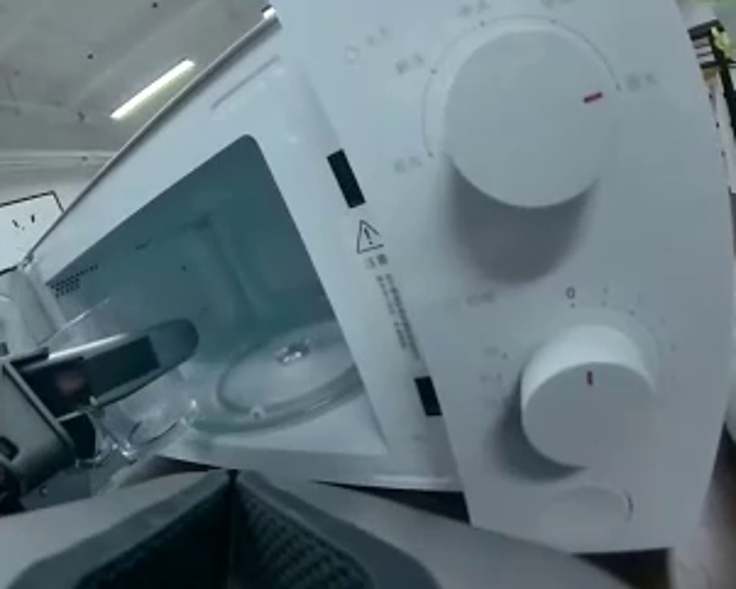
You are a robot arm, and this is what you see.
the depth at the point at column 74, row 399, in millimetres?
Around 128 millimetres.
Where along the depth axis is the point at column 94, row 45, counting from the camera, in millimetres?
Around 3070 millimetres.
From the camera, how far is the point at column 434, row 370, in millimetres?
Around 131 millimetres.
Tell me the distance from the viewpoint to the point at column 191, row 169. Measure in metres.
Around 0.161 metres.
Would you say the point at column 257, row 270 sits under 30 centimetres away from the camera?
Nope.
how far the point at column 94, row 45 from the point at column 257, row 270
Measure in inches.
Around 194.5 inches.
